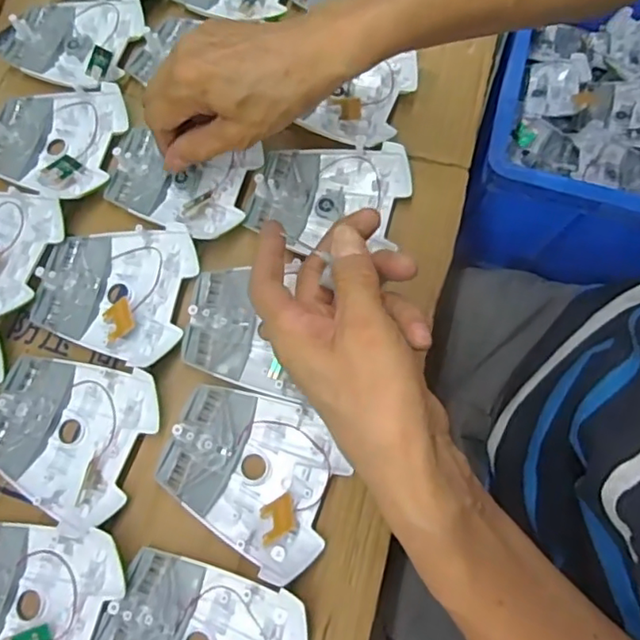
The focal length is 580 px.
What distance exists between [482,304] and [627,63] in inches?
18.28

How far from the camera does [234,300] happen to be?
40.3 centimetres

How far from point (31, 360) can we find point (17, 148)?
173 millimetres

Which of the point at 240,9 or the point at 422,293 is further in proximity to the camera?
the point at 240,9

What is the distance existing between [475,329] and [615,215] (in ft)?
0.529

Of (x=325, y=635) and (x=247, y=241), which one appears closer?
(x=325, y=635)

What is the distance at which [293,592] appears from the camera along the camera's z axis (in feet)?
1.110

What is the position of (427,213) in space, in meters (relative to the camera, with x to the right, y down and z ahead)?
(0.079, -0.080, 0.438)

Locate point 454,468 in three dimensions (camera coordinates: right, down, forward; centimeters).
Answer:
(6.1, 6.8, 28.8)

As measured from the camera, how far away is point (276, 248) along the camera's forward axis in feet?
1.104

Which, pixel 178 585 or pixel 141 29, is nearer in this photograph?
pixel 178 585

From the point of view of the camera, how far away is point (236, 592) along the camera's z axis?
34.2 cm

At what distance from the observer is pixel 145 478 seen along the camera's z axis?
0.374 metres

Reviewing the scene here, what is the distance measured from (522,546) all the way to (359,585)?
0.346 ft

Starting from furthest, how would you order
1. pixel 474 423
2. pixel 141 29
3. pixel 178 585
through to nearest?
1. pixel 474 423
2. pixel 141 29
3. pixel 178 585

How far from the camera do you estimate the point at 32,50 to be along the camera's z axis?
0.450 metres

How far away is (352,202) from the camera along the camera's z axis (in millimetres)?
431

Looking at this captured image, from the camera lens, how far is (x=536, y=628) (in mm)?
286

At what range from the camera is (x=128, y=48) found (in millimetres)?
461

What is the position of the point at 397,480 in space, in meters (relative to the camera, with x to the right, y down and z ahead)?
(0.033, 0.069, 0.266)

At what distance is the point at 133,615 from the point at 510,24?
42.0cm

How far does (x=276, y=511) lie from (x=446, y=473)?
12.6 cm

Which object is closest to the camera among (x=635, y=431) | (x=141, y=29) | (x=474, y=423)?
(x=635, y=431)
